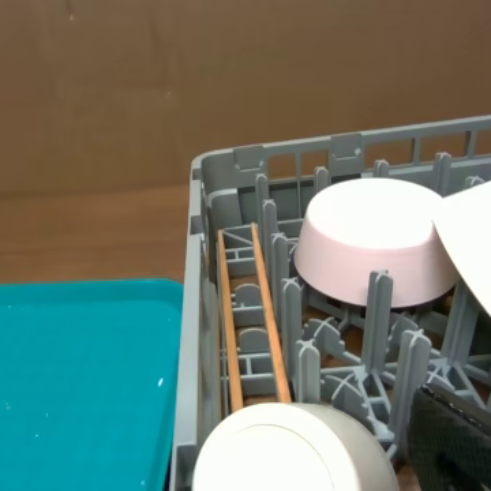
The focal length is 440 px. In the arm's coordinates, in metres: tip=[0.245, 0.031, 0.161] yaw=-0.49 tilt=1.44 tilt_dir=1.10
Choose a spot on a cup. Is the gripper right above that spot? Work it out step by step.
Cup: pixel (289, 457)
Where the gripper would land: below the image
Gap right in the image ~ 0.023 m
Gap up in the image ~ 0.021 m
Image right, in the arm's axes = (cos(yaw), sin(yaw)) = (cos(-0.49), sin(-0.49)) = (0.882, -0.471)
Image up, in the arm's axes = (-sin(yaw), cos(yaw)) = (0.471, 0.882)
Move = gap right * image right + gap up * image up = 0.023 * (0.882, -0.471) + 0.021 * (0.471, 0.882) = (0.030, 0.008) m
New position = tip + move = (0.245, 0.031) + (0.030, 0.008) = (0.275, 0.039) m
Distance to move = sqrt(0.030**2 + 0.008**2) = 0.031 m
Lined up (within 0.02 m)? 0.031 >= 0.02, so no
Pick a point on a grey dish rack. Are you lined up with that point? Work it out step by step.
Grey dish rack: pixel (199, 273)
Where the gripper would land: below the image
Gap right in the image ~ -0.009 m
Gap up in the image ~ 0.151 m
Image right, in the arm's axes = (cos(yaw), sin(yaw)) = (cos(-0.49), sin(-0.49)) = (0.882, -0.471)
Image up, in the arm's axes = (-sin(yaw), cos(yaw)) = (0.471, 0.882)
Move = gap right * image right + gap up * image up = -0.009 * (0.882, -0.471) + 0.151 * (0.471, 0.882) = (0.063, 0.137) m
New position = tip + move = (0.245, 0.031) + (0.063, 0.137) = (0.308, 0.168) m
Distance to move = sqrt(0.063**2 + 0.137**2) = 0.151 m
Lined up (within 0.02 m)? 0.151 >= 0.02, so no
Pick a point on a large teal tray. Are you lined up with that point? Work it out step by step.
Large teal tray: pixel (10, 356)
Where the gripper would land: below the image
Gap right in the image ~ -0.182 m
Gap up in the image ~ 0.201 m
Image right, in the arm's axes = (cos(yaw), sin(yaw)) = (cos(-0.49), sin(-0.49)) = (0.882, -0.471)
Image up, in the arm's axes = (-sin(yaw), cos(yaw)) = (0.471, 0.882)
Move = gap right * image right + gap up * image up = -0.182 * (0.882, -0.471) + 0.201 * (0.471, 0.882) = (-0.066, 0.263) m
New position = tip + move = (0.245, 0.031) + (-0.066, 0.263) = (0.179, 0.294) m
Distance to move = sqrt((-0.066)**2 + 0.263**2) = 0.271 m
Lined up (within 0.02 m)? 0.271 >= 0.02, so no
